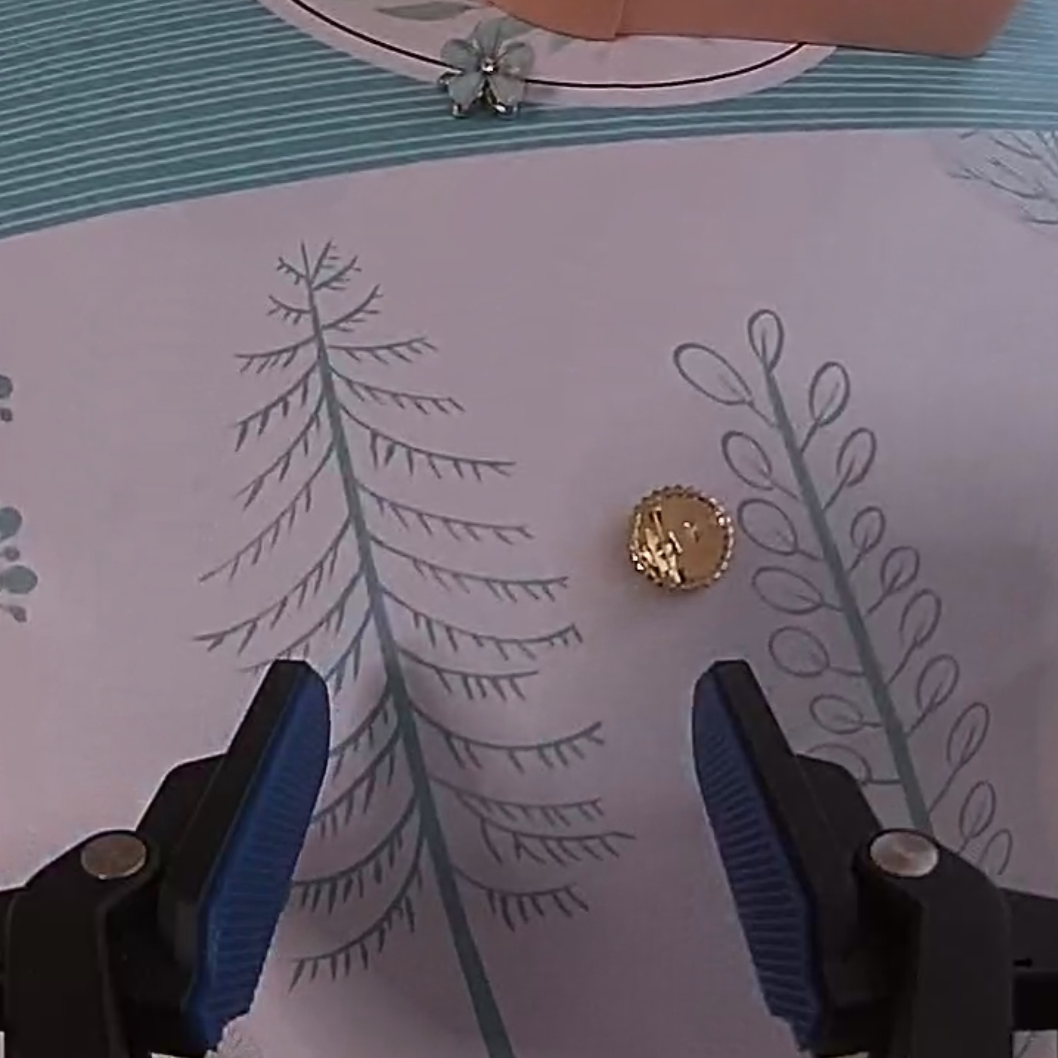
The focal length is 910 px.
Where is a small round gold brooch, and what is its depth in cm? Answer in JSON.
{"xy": [682, 540], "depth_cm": 16.0}
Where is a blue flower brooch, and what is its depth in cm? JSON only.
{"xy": [487, 71], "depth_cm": 19.5}
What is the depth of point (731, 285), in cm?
19.0
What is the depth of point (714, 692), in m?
0.107
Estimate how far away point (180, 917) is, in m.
0.070
